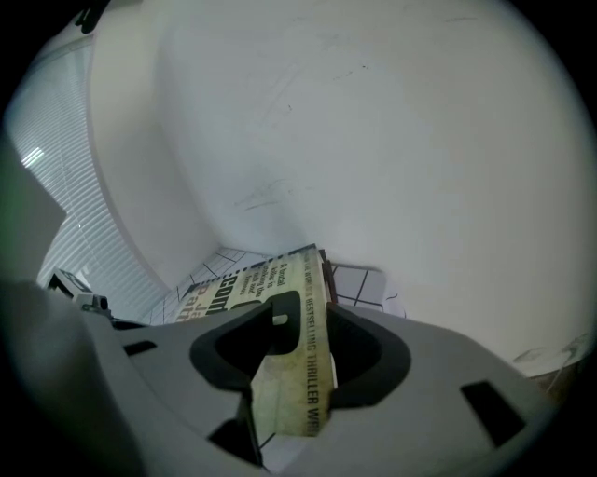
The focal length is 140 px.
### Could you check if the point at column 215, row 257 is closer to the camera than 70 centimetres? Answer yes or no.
Yes

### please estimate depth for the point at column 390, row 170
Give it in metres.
Roughly 0.117 metres.

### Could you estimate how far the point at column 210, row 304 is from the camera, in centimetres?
The camera is 14.1 centimetres from the point at column 210, row 304.

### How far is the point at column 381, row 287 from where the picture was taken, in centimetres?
Estimated at 15.9 centimetres.

